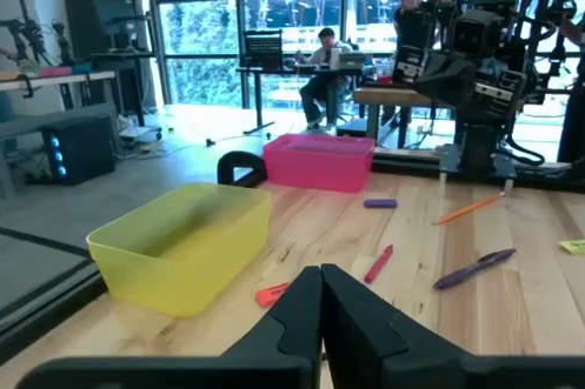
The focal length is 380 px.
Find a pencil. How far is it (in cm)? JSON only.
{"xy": [492, 199], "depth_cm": 60.2}
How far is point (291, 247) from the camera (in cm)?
48.2
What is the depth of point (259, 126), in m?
4.212
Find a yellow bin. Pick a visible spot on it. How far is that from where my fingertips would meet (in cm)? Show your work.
Where the fingertips would meet: pixel (318, 281), depth ≈ 11.0 cm
Yellow bin: pixel (175, 248), depth ≈ 47.5 cm
Ahead = object depth - fingertip depth = 47.5 - 11.0 = 36.5 cm
Right of the fingertips ≈ -14.3 cm
Down from the fingertips ≈ 2.2 cm
Distance = √(ahead² + right² + down²) = √(36.5² + (-14.3)² + 2.2²) = 39.3 cm
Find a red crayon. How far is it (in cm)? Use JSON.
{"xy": [371, 275], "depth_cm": 41.4}
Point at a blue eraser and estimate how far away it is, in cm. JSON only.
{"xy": [374, 203], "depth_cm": 59.1}
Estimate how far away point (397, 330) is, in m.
0.066
